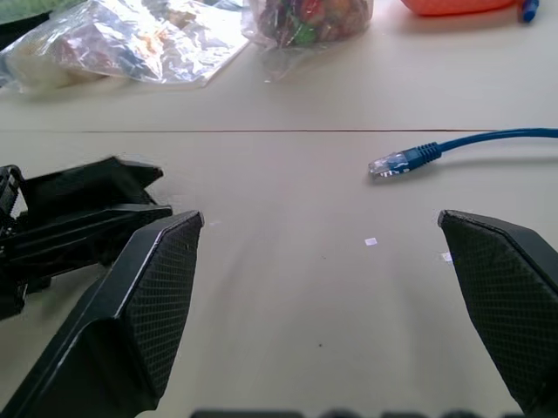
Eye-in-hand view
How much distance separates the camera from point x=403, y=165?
Roughly 19.7 cm
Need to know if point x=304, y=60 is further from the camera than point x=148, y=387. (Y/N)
Y
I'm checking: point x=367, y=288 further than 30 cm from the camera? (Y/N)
N
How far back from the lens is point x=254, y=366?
Roughly 13.3 cm
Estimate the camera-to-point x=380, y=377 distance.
Roughly 11.9 cm
